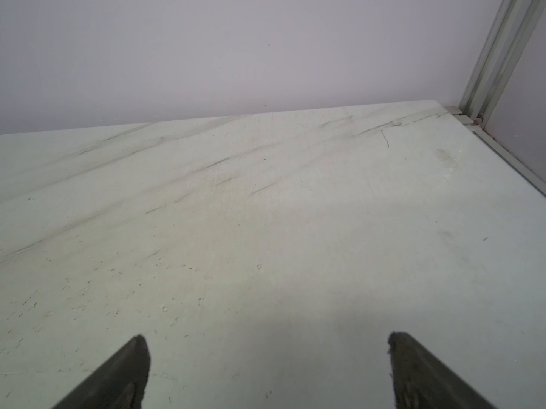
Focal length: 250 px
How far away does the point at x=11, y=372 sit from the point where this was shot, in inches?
6.1 inches
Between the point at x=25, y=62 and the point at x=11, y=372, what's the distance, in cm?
39.4 centimetres
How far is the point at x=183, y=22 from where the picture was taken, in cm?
32.6 centimetres
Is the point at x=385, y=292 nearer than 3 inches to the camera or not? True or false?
false
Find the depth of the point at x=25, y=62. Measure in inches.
13.8 inches
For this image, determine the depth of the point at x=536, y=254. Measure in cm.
19.9 centimetres
